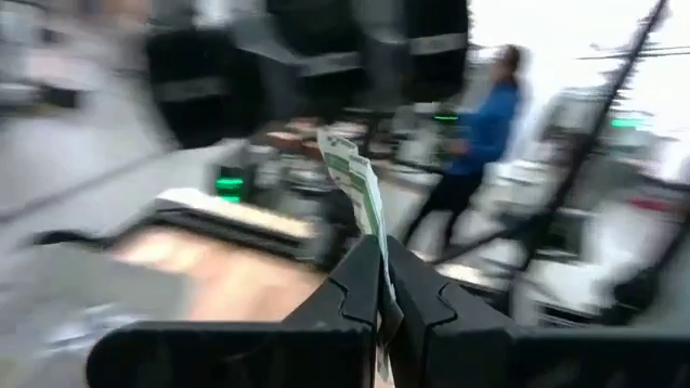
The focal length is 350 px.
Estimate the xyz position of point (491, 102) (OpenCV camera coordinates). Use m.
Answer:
(0.922, -0.577, 2.201)

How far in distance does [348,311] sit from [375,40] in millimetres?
173

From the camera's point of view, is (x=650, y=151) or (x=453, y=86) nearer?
(x=453, y=86)

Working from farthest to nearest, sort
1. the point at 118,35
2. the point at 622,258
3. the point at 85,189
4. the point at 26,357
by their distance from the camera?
the point at 118,35 → the point at 622,258 → the point at 85,189 → the point at 26,357

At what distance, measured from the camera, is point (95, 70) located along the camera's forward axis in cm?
389.1

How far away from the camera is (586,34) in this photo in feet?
10.176

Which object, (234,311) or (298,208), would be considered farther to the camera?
(298,208)

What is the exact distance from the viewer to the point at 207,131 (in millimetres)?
194

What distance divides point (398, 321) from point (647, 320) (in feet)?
2.760

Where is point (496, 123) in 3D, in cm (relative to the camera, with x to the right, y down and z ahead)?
(93.9, -43.9, 216.0)

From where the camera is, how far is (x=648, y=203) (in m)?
3.347

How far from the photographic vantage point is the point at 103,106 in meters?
3.922

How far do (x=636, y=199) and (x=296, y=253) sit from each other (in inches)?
159.26

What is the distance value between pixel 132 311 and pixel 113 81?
458.6cm

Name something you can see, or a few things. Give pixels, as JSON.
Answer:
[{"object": "narrow pale green-white paper packet", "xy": [356, 183]}]

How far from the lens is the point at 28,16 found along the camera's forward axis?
3.283 metres

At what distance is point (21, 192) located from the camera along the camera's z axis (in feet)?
7.012

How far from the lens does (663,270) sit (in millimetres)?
665
